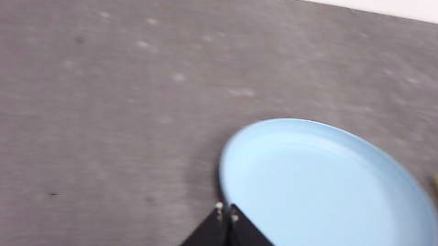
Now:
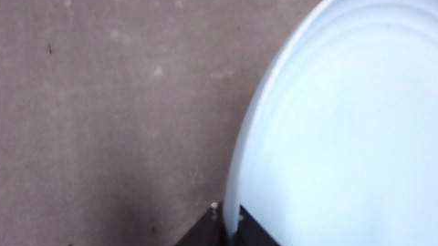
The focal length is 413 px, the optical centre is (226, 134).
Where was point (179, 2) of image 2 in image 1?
[207, 37]
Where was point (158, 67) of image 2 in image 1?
[180, 74]
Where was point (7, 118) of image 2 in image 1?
[21, 77]
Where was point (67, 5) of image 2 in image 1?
[104, 15]
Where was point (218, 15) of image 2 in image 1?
[242, 53]
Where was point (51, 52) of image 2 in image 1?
[80, 42]
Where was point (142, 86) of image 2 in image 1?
[162, 84]
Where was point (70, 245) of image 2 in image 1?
[56, 192]
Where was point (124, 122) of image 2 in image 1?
[138, 106]
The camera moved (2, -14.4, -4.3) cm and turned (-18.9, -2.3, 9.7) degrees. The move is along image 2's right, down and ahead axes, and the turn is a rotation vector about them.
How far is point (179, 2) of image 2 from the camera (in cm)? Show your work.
Same point in image 1: (207, 37)
Lens distortion: small
Without the rotation = (207, 37) rotated by (18.9, 2.3, -9.7) degrees = (191, -120)
Shift in y = -120 - 2 = -122 px
Pixels from centre = -120 - 134 = -254 px
Depth = (focal length * move down - pixels from centre * move ahead) / shift = (413 * (-14.4) - (-254) * (-4.3)) / (-122) = (-5947.2 - 1092.2) / (-122) = -7039.4 / (-122) = 57.7 cm
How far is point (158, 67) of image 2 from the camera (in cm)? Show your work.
Same point in image 1: (180, 74)
Lens distortion: small
Without the rotation = (180, 74) rotated by (18.9, 2.3, -9.7) degrees = (170, -68)
Shift in y = -68 - 67 = -135 px
Pixels from centre = -68 - 134 = -202 px
Depth = (focal length * move down - pixels from centre * move ahead) / shift = (413 * (-14.4) - (-202) * (-4.3)) / (-135) = (-5947.2 - 868.6) / (-135) = -6815.8 / (-135) = 50.5 cm
